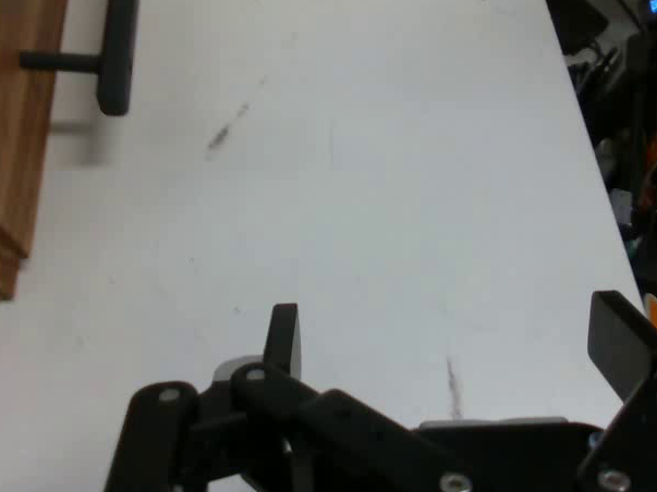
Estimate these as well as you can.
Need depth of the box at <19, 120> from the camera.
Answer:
34.0 centimeters
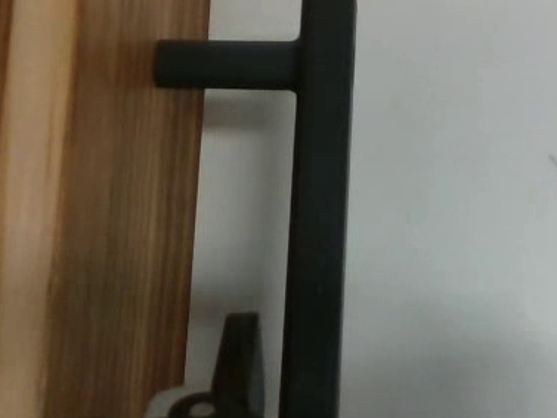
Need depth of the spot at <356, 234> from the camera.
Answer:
28.5 centimeters
